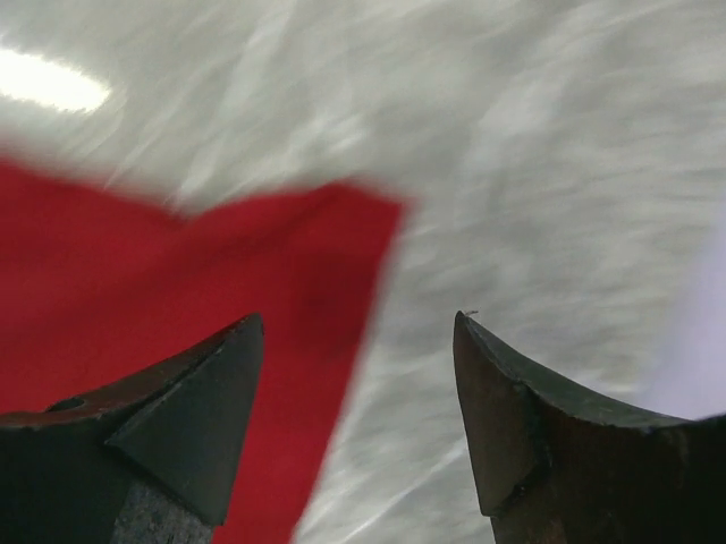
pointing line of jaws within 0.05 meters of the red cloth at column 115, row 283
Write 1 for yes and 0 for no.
0

